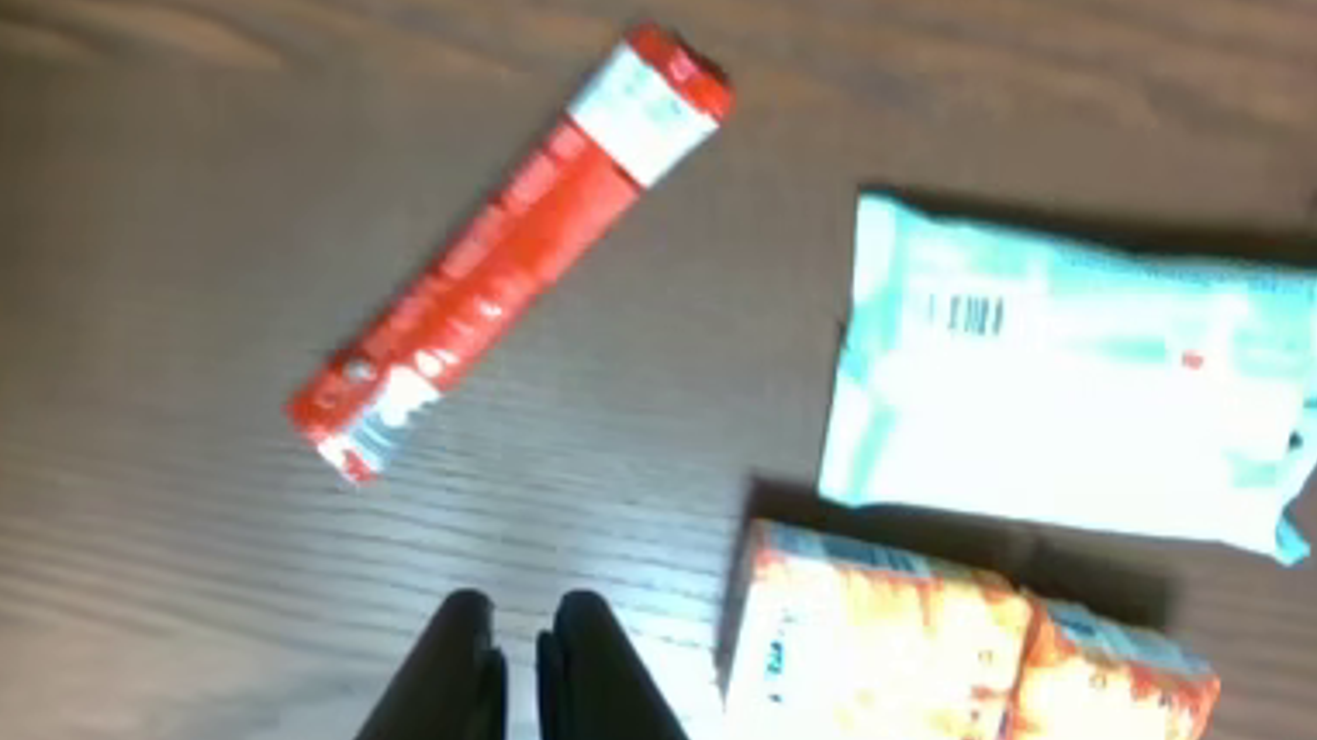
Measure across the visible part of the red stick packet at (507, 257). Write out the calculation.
Real size ≈ 16.0 cm
Endpoints: (325, 458), (696, 52)
Apparent size = √((696 − 325)² + (458 − 52)²) = 550 px
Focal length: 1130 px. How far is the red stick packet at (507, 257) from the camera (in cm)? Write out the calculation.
Depth = focal length × real size ÷ apparent size = 1130 × 16.0 ÷ 550 = 32.9 cm
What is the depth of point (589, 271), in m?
0.328
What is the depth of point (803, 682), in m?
0.309
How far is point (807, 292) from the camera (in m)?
0.322
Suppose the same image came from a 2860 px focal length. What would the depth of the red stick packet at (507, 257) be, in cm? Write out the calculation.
Depth = focal length × real size ÷ apparent size = 2860 × 16.0 ÷ 550 = 83.2 cm
